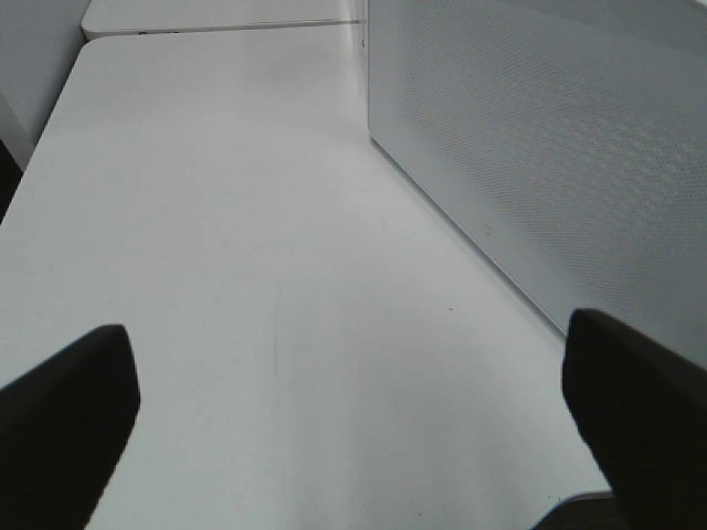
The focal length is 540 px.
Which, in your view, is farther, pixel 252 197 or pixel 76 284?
pixel 252 197

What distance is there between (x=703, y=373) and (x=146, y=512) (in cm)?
33.8

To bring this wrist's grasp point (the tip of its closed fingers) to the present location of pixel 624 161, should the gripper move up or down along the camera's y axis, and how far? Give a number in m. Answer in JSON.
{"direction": "up", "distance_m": 0.073}

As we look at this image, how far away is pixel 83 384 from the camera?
9.8cm

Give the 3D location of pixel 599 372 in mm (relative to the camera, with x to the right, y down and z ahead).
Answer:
(49, 26, 110)

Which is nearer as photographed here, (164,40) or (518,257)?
(518,257)

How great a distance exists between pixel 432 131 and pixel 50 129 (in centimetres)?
40.7

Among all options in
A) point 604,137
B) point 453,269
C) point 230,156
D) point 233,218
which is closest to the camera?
point 604,137

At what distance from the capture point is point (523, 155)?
354mm

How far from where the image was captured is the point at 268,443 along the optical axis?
361 mm

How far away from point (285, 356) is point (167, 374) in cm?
8.5

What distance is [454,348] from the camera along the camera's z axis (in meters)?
0.40

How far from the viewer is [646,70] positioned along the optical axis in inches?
10.00

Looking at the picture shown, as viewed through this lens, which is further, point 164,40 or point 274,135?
point 164,40

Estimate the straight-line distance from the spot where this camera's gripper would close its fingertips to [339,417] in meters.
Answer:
0.27

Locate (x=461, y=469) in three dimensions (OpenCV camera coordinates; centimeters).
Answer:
(6.9, 14.5, 34.7)

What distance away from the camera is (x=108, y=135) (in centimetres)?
57.0

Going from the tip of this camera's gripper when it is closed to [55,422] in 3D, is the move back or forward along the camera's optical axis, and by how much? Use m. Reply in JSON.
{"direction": "back", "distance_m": 0.031}

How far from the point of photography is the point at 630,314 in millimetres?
327

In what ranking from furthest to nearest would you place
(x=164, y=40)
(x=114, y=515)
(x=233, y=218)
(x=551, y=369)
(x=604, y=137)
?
(x=164, y=40)
(x=233, y=218)
(x=551, y=369)
(x=114, y=515)
(x=604, y=137)

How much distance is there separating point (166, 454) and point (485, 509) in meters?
0.20

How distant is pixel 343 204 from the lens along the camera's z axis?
1.629 ft

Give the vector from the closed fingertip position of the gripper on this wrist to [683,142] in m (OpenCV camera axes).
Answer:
(0.152, -0.077, 0.132)

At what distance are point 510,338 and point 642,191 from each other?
6.26 inches

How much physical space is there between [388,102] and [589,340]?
0.40 m

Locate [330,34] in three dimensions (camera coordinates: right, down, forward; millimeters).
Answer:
(-26, -256, 681)

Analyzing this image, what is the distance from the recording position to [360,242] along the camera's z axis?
46.8cm
